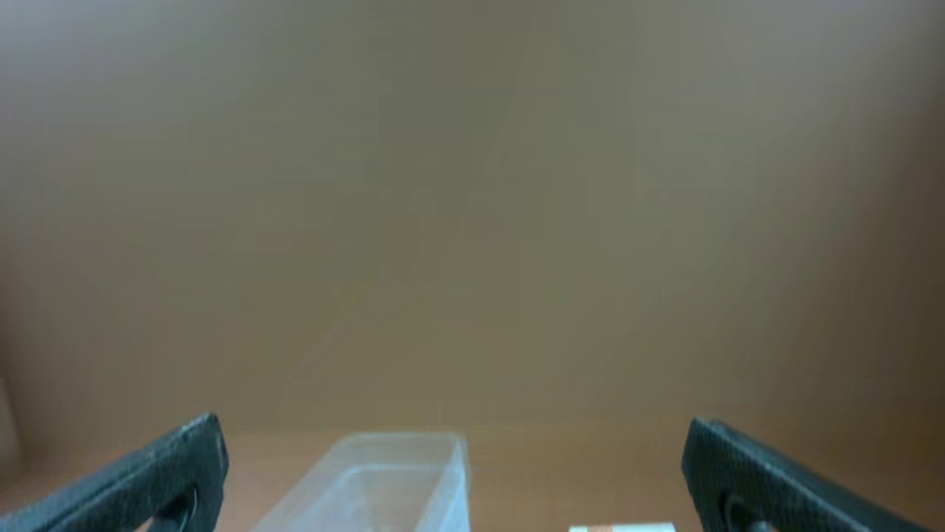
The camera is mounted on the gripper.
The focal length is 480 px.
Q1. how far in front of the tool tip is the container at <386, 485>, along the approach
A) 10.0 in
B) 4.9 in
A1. A

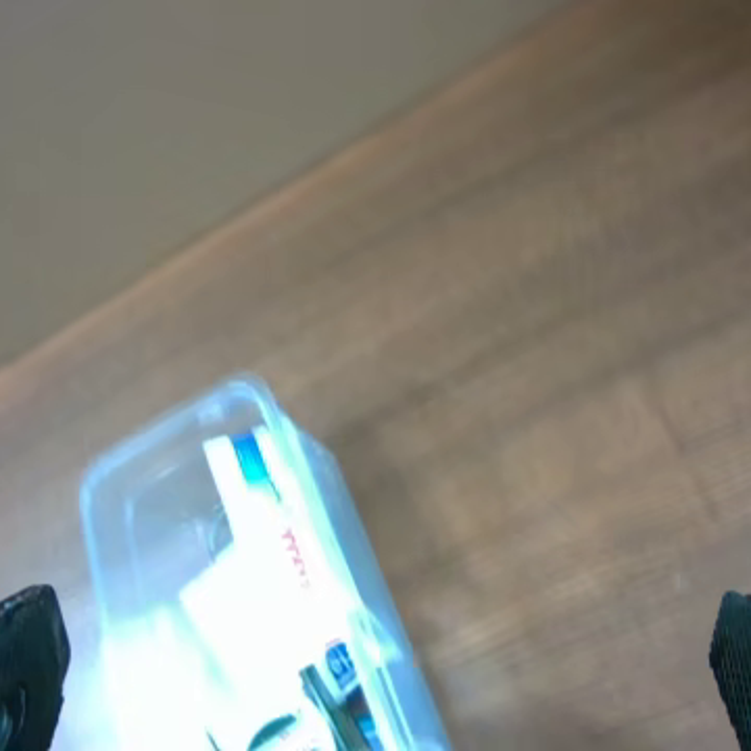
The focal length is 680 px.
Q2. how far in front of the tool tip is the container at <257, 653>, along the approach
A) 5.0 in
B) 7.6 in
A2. B

